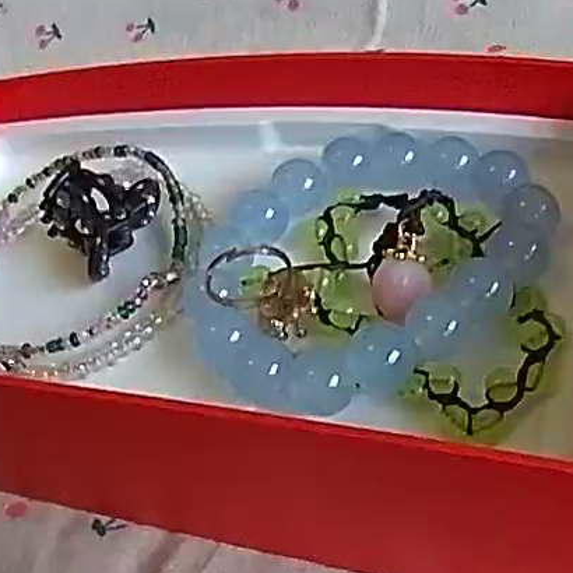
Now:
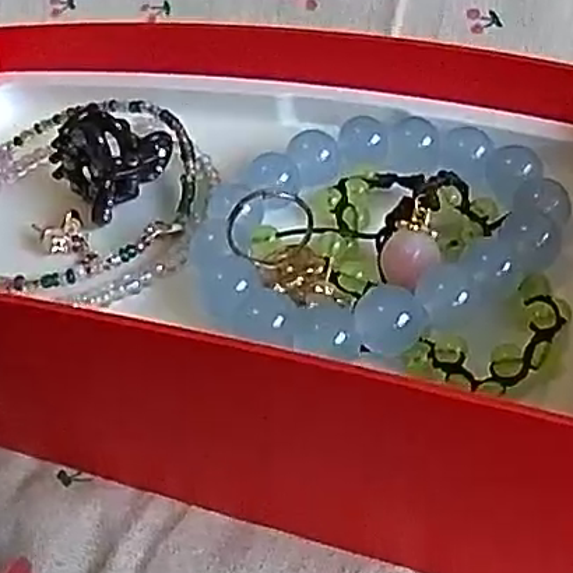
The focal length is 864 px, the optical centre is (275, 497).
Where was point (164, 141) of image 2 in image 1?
[151, 188]
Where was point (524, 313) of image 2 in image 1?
[517, 333]
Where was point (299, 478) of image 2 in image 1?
[312, 519]
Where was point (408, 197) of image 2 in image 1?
[394, 221]
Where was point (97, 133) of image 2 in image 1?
[81, 192]
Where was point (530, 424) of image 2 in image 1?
[517, 470]
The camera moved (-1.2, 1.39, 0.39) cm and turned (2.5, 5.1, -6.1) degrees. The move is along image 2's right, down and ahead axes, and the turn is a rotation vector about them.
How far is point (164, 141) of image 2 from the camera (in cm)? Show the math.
Same point in image 1: (151, 188)
Lens distortion: too large to triangulate
Estimated depth ≈ 17.3 cm
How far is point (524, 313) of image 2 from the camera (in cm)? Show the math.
Same point in image 1: (517, 333)
Lens distortion: too large to triangulate
Estimated depth ≈ 14.3 cm
